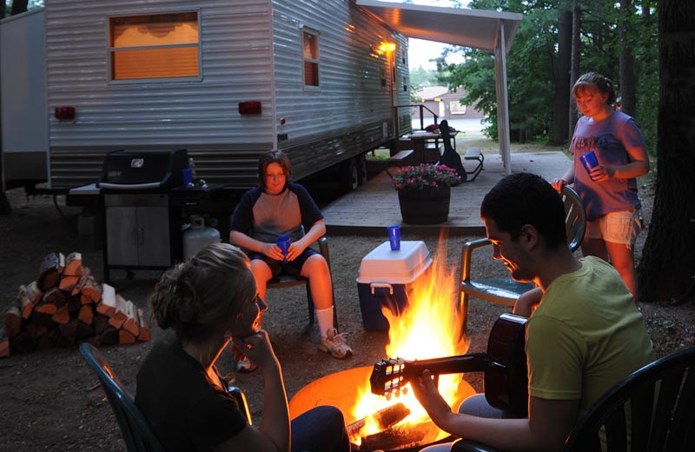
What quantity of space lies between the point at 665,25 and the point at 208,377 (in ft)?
12.6

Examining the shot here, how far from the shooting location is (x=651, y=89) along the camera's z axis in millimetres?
12953

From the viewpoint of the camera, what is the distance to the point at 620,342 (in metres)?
1.53

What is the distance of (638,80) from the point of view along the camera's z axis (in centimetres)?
1557

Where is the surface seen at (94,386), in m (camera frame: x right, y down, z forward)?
(-1.40, 0.89, 3.88)

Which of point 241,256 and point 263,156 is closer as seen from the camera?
point 241,256

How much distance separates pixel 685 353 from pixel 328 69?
863 cm

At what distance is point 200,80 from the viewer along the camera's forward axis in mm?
7277

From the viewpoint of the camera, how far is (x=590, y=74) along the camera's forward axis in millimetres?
3846

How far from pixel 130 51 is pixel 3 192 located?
385 centimetres

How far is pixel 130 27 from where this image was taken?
7.48 metres

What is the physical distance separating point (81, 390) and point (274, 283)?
1.23 metres

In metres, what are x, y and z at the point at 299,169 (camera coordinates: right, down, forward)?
(-0.55, -0.64, 7.99)

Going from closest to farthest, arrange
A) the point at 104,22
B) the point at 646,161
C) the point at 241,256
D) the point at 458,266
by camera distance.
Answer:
1. the point at 241,256
2. the point at 646,161
3. the point at 458,266
4. the point at 104,22

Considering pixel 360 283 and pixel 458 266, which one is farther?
pixel 458 266

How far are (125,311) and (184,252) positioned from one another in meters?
1.50

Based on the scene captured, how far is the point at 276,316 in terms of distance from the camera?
5.00 metres

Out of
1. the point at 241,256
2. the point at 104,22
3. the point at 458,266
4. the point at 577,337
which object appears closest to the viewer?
the point at 577,337

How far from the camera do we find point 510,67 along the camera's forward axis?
22.4m

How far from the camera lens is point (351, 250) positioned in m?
7.09

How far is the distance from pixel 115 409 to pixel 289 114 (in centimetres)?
621

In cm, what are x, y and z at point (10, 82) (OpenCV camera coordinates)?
(-402, -172, 835)

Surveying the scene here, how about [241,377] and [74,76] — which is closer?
[241,377]
